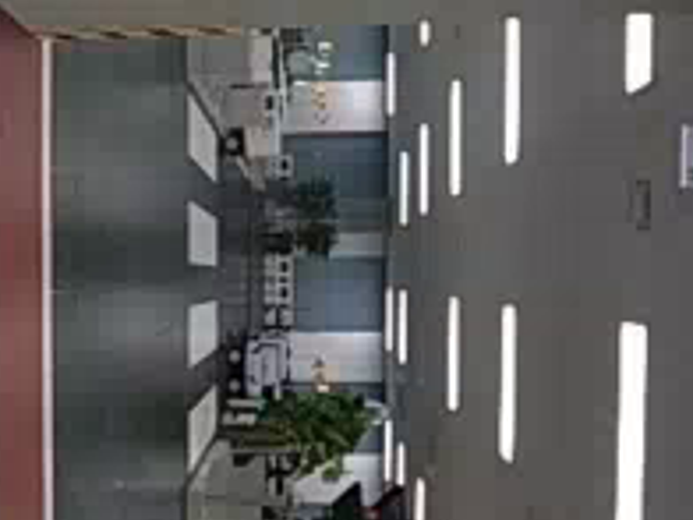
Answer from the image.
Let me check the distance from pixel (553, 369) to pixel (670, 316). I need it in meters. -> About 1.701 meters
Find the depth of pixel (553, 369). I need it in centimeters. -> About 546.9 centimeters
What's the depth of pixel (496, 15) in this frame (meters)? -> About 2.860 meters
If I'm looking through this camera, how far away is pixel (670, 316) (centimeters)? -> About 384.0 centimeters
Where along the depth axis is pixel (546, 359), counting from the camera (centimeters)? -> About 564.7 centimeters
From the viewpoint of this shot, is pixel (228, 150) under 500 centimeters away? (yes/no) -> No
